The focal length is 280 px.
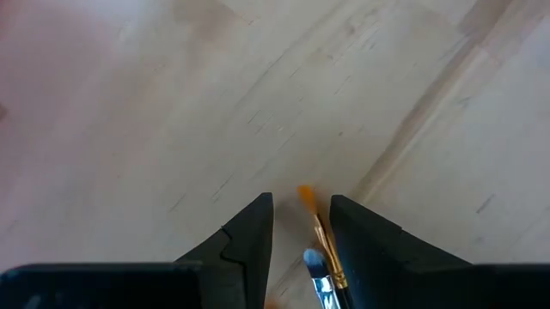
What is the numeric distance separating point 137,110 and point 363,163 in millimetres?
94

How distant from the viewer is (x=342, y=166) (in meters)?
0.108

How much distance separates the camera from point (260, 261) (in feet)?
0.258

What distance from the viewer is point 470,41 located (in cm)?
10.4

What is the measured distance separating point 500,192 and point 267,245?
0.088 m

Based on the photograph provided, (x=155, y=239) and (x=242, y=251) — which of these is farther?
(x=155, y=239)

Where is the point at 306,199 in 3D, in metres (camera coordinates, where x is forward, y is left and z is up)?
(0.109, -0.011, -0.017)

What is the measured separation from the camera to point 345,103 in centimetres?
10.8

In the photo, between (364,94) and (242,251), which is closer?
(242,251)

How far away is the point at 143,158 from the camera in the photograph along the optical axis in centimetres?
11.5

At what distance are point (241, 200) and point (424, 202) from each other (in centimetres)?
7.1

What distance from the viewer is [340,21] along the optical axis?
10.8 cm

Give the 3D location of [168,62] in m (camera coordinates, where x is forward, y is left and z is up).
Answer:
(0.114, 0.045, 0.039)

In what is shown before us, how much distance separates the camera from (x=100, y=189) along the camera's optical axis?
11.7 centimetres

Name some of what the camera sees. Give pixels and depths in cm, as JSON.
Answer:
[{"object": "paintbrushes", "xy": [315, 261], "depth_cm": 10.8}]

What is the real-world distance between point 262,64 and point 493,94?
3.47 inches

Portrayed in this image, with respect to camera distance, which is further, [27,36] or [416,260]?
[27,36]

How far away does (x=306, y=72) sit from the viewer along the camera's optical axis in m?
0.109
